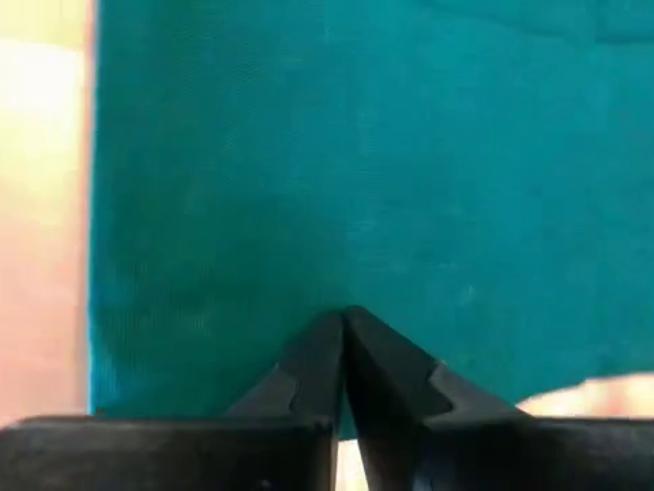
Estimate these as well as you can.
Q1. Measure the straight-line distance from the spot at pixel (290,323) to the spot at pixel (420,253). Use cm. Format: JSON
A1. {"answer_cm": 3.7}

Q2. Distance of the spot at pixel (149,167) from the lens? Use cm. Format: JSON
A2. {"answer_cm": 8.5}

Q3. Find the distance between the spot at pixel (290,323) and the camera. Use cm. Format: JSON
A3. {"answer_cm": 10.0}

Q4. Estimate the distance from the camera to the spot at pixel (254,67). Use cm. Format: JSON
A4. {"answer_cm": 9.2}

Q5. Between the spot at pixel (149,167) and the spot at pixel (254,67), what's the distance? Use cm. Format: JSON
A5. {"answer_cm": 3.0}

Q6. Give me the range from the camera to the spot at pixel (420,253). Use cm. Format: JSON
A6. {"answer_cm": 11.1}

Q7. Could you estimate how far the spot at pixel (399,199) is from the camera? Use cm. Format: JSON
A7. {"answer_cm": 10.8}

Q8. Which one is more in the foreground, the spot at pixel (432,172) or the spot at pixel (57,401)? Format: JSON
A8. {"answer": "spot at pixel (57,401)"}

